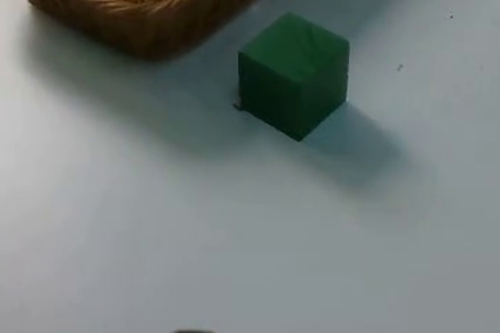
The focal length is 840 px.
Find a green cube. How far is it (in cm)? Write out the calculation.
Pixel: (292, 65)
Edges: (266, 120), (321, 27)
Size in the image = sqrt((321 - 266)^2 + (120 - 27)^2) = 108 px
True size: about 6.7 cm
Distance from the camera = focal length * true size / size in the image = 840 * 6.7 / 108 = 52.1 cm
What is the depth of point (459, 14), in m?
0.604
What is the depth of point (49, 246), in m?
0.492
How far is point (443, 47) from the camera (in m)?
0.582
